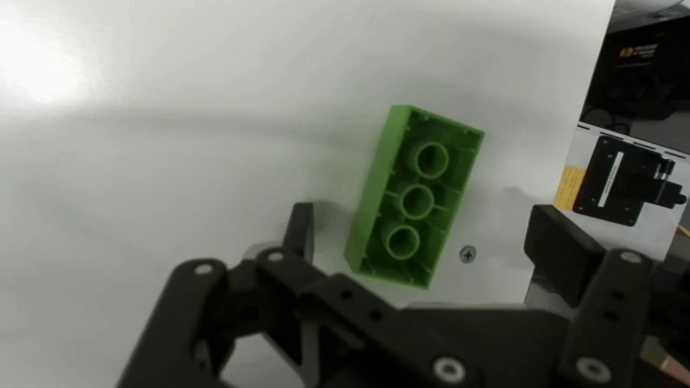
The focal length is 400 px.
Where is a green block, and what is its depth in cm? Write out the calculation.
Location: (427, 150)
Endpoints: (383, 278), (439, 116)
Size in pixels = √((439 - 383)² + (278 - 116)²) = 171 px
Physical size ≈ 6.9 cm
Distance = focal length · physical size / size in pixels = 400 · 6.9 / 171 = 16.1 cm
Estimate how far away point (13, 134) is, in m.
0.132
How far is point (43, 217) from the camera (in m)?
0.140
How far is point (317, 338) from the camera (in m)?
0.098
